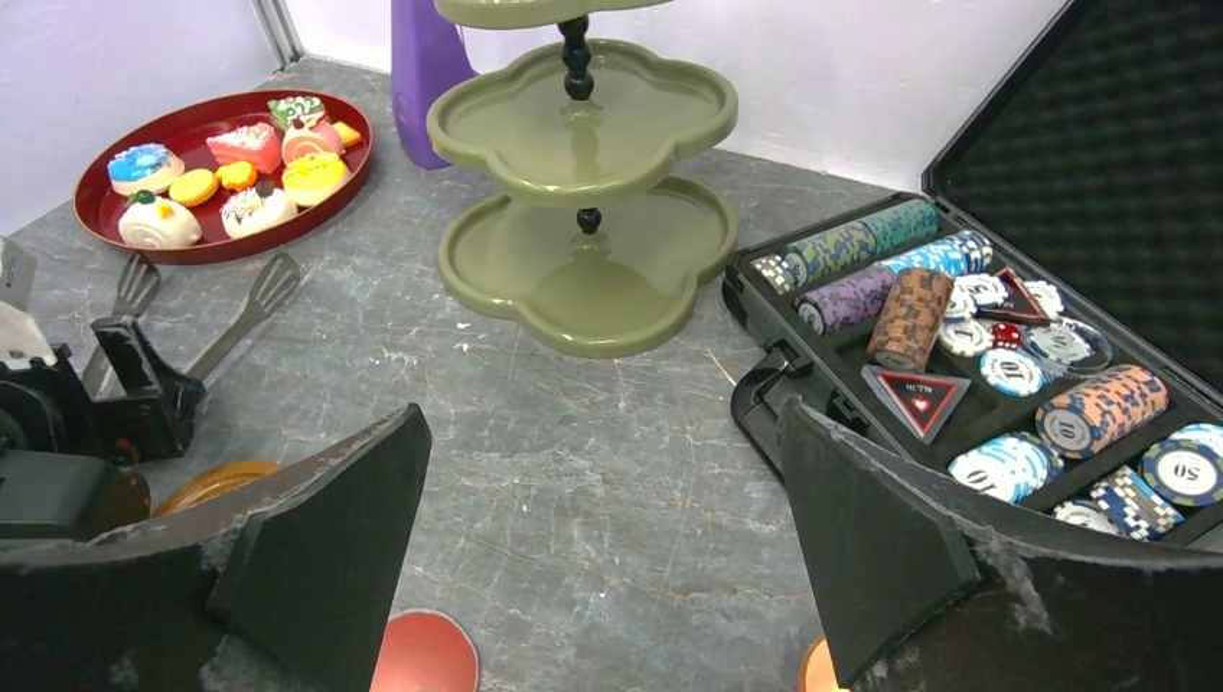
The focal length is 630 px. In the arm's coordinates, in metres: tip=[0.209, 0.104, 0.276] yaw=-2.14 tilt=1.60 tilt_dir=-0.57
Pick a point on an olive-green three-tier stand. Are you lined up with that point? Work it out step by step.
Olive-green three-tier stand: at (574, 123)
Spot straight below the gripper: (617, 687)
Gap right in the picture ≈ -0.029 m
Gap up in the picture ≈ 0.361 m
Picture right, in the arm's axes = (cos(yaw), sin(yaw)) = (cos(-2.14), sin(-2.14)) = (-0.539, -0.842)
Picture up, in the arm's axes = (-sin(yaw), cos(yaw)) = (0.842, -0.539)
Move = gap right × picture right + gap up × picture up = -0.029 × (-0.539, -0.842) + 0.361 × (0.842, -0.539) = (0.320, -0.170) m
Target = tip + move = (0.209, 0.104) + (0.320, -0.170) = (0.529, -0.066) m
Length of the move = √(0.320² + (-0.170)²) = 0.362 m
Lined up (within 0.02 m)? 0.362 ≥ 0.02, so no
